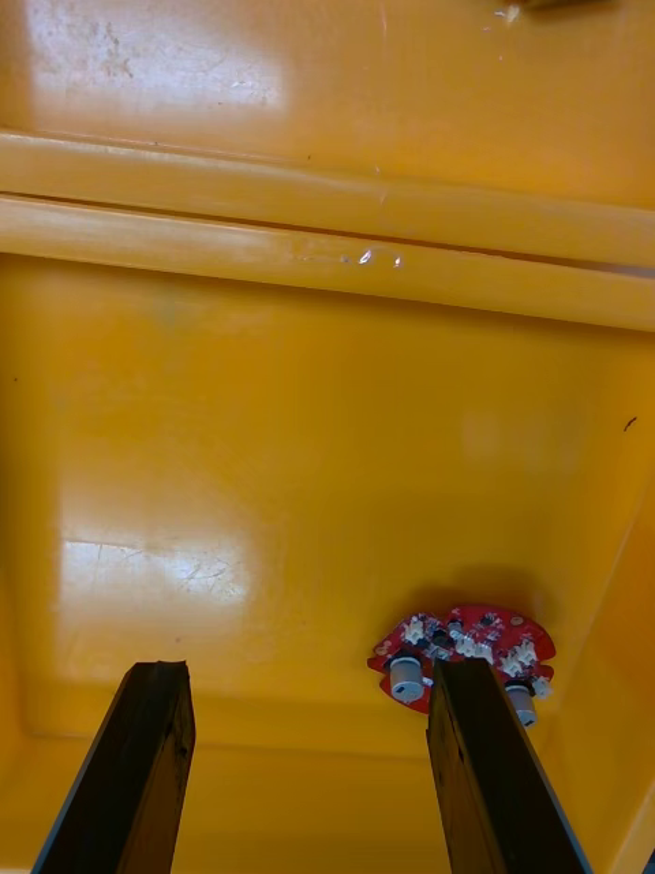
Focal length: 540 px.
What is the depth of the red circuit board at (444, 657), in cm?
28.0
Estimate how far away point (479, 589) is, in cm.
26.9
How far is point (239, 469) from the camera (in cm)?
24.3
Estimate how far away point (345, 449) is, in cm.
24.0
